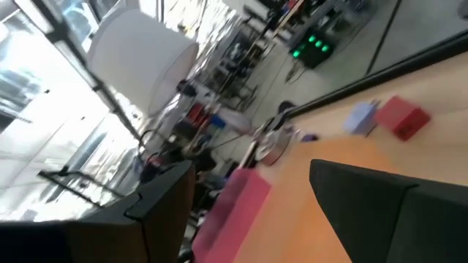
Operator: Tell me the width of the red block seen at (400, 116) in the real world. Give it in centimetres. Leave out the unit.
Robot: 5.8
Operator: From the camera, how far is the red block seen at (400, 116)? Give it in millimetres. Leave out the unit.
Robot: 314
